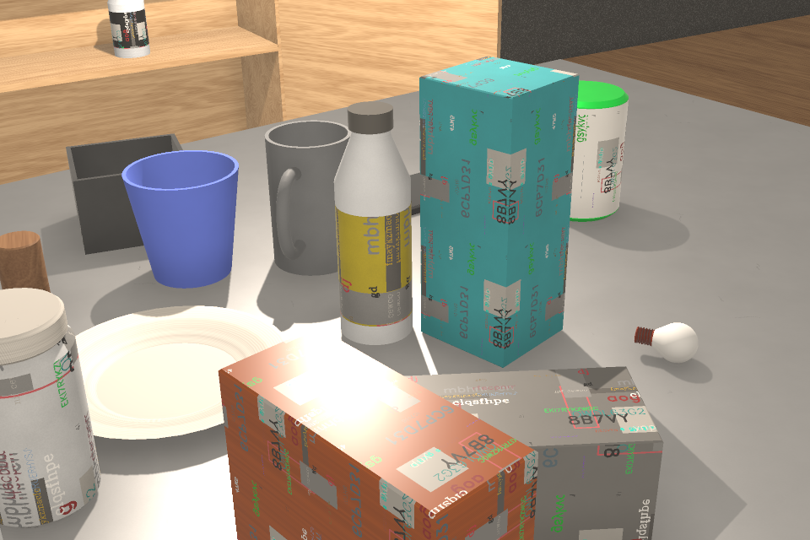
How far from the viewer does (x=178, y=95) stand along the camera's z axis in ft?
5.765

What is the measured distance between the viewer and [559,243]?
2.208ft

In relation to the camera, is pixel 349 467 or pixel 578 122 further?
pixel 578 122

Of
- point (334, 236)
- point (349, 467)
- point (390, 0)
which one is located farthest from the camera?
point (390, 0)

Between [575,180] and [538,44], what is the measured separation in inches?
138.10

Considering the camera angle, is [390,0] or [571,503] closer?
[571,503]

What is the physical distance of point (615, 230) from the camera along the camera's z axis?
0.867 meters

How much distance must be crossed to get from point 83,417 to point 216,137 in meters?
0.627

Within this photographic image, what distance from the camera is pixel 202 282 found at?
779mm

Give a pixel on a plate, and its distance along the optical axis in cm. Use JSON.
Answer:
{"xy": [164, 368], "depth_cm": 66.5}

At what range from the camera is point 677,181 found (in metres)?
0.970

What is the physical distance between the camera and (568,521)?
49.4cm

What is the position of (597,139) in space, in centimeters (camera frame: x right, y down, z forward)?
(16.5, -11.1, 84.8)

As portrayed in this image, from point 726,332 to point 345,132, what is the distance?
0.327 m

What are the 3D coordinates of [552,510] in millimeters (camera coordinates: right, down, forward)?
(73, 119, 491)

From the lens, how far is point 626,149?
3.463ft

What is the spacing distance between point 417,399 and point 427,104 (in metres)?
0.355

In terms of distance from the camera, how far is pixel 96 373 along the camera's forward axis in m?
0.658

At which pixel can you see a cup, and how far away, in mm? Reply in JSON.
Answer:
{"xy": [186, 216], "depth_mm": 743}
